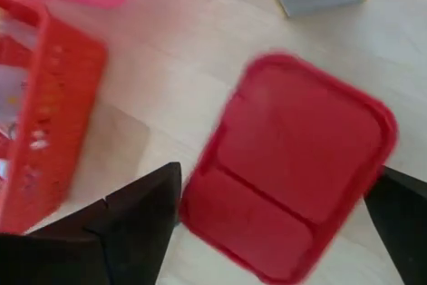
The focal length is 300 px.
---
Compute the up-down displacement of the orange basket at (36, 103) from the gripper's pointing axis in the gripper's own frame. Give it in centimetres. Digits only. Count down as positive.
-1.2
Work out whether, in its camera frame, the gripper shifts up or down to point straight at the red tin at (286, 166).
up
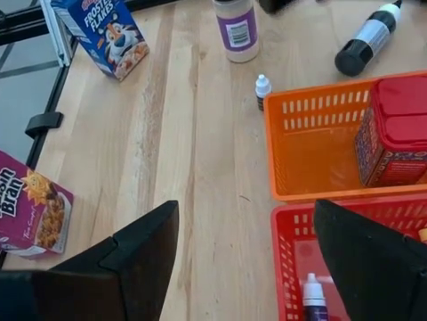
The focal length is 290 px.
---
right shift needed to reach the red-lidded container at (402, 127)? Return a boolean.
true
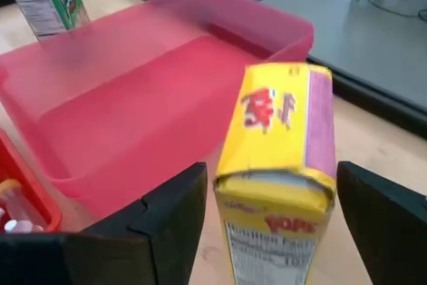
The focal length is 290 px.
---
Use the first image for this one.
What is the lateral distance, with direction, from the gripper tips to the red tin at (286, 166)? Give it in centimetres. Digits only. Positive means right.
0.3
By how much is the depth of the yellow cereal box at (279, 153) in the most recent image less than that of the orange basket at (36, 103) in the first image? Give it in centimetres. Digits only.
5.6
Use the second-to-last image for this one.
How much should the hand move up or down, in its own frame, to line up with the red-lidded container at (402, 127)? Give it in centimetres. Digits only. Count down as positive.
-0.7
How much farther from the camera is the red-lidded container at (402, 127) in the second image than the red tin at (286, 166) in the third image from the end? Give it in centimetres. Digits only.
11.8
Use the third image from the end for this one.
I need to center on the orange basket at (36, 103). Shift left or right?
left
